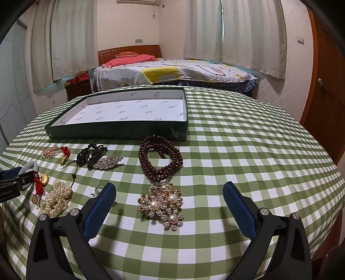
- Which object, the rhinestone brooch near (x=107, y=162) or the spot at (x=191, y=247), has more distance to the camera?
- the rhinestone brooch near (x=107, y=162)
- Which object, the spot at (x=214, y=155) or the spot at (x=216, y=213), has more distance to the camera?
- the spot at (x=214, y=155)
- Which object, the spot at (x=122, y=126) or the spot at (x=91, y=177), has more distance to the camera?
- the spot at (x=122, y=126)
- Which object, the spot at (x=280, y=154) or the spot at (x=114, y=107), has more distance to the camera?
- the spot at (x=114, y=107)
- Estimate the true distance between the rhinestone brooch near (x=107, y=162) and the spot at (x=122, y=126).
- about 0.062 metres
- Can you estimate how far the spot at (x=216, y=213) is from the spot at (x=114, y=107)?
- about 0.342 metres
